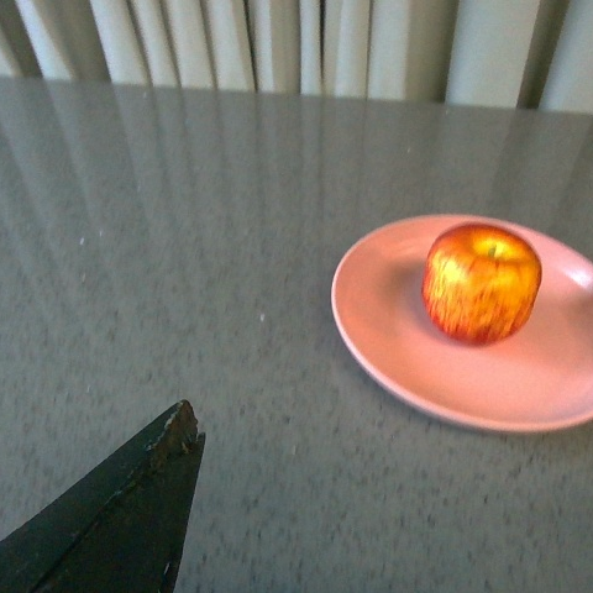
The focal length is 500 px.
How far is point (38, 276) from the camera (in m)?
0.353
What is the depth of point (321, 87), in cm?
64.6
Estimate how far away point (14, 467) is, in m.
0.243
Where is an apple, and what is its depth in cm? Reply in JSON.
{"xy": [481, 281], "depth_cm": 27.2}
